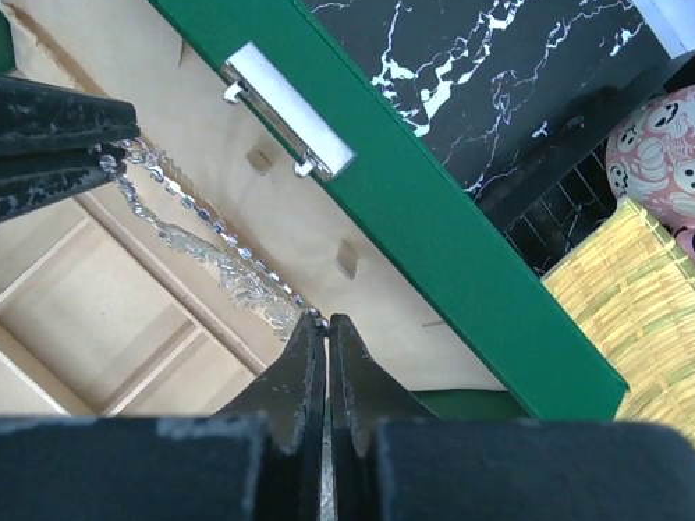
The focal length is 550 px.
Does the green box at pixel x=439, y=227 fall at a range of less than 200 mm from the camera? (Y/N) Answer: Y
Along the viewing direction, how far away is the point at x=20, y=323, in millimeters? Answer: 292 mm
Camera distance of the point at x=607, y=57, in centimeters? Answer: 41.1 cm
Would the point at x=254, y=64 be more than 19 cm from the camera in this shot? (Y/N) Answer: N
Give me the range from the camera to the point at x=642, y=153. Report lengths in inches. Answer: 13.7 in
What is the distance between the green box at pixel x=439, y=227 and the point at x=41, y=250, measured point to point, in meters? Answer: 0.254 m
